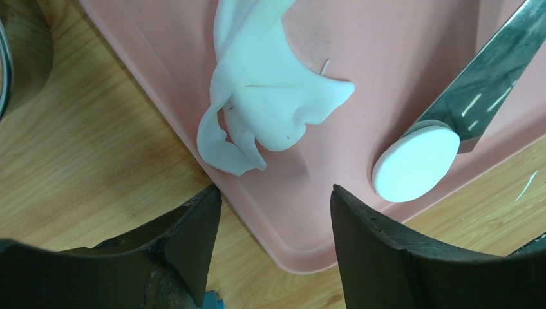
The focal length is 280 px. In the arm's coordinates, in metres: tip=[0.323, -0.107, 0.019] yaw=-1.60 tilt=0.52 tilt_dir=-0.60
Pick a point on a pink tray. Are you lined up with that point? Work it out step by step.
Pink tray: at (398, 45)
Going straight down, the gripper lands at: (270, 180)
Gap right in the picture: about 0.069 m
Gap up in the picture: about 0.071 m
Picture right, in the arm's axes = (cos(yaw), sin(yaw)) = (cos(-1.60), sin(-1.60)) = (-0.029, -1.000)
Picture up, in the arm's axes = (-sin(yaw), cos(yaw)) = (1.000, -0.029)
Move = gap right * picture right + gap up * picture up = 0.069 * (-0.029, -1.000) + 0.071 * (1.000, -0.029) = (0.069, -0.071) m
Target = tip + move = (0.323, -0.107) + (0.069, -0.071) = (0.392, -0.178) m
Distance to move = sqrt(0.069^2 + (-0.071)^2) = 0.099 m
Lined up (within 0.02 m)? 0.099 >= 0.02, so no
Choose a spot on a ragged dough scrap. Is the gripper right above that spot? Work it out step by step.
Ragged dough scrap: at (273, 96)
Going straight down, the gripper lands at: (270, 180)
Gap right in the picture: about 0.000 m
Gap up in the picture: about 0.050 m
Picture right, in the arm's axes = (cos(yaw), sin(yaw)) = (cos(-1.60), sin(-1.60)) = (-0.029, -1.000)
Picture up, in the arm's axes = (-sin(yaw), cos(yaw)) = (1.000, -0.029)
Move = gap right * picture right + gap up * picture up = 0.000 * (-0.029, -1.000) + 0.050 * (1.000, -0.029) = (0.050, -0.001) m
Target = tip + move = (0.323, -0.107) + (0.050, -0.001) = (0.373, -0.108) m
Distance to move = sqrt(0.050^2 + (-0.001)^2) = 0.050 m
Lined up (within 0.02 m)? 0.050 >= 0.02, so no
